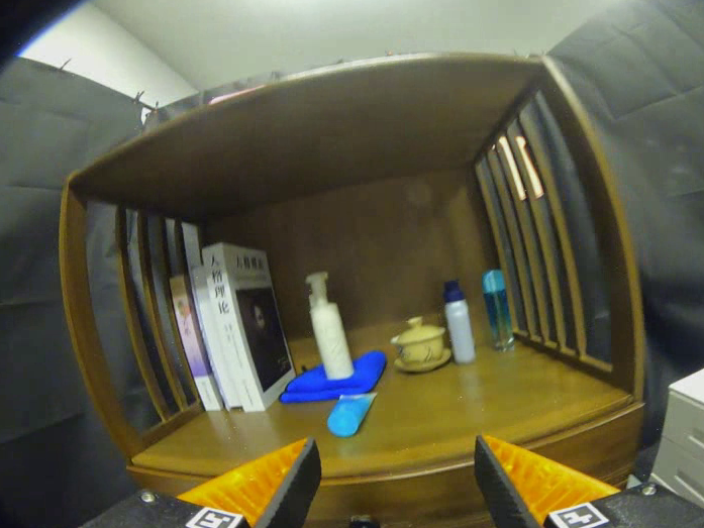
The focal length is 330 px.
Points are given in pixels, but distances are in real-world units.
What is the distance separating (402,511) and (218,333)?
13.48 inches

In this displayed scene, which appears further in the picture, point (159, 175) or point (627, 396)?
point (159, 175)

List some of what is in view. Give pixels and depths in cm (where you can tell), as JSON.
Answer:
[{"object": "white pump bottle", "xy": [330, 330], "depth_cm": 46.7}, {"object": "clear blue bottle", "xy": [495, 307]}, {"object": "small beige lidded cup", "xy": [420, 342], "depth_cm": 43.4}, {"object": "folded blue cloth", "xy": [326, 389], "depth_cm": 41.8}, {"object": "dark cap", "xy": [454, 292], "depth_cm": 44.8}, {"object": "drawer", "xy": [394, 502], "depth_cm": 19.5}]

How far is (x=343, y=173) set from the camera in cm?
52.2

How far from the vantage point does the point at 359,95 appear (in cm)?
29.3

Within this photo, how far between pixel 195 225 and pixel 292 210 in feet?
0.636

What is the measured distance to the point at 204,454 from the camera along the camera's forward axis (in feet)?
0.903

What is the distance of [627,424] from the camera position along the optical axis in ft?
0.560

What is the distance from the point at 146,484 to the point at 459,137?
0.649 m

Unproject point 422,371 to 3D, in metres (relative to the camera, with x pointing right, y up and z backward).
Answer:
(0.100, -0.175, -0.443)

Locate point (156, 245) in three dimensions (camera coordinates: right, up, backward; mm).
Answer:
(-307, 42, -453)

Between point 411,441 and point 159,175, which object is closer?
point 411,441

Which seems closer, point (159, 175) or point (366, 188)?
point (159, 175)

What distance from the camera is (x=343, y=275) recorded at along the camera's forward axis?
1.914ft

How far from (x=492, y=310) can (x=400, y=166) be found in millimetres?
304

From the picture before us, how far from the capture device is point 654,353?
0.692 meters

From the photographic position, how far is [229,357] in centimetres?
41.3

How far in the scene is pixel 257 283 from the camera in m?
0.518
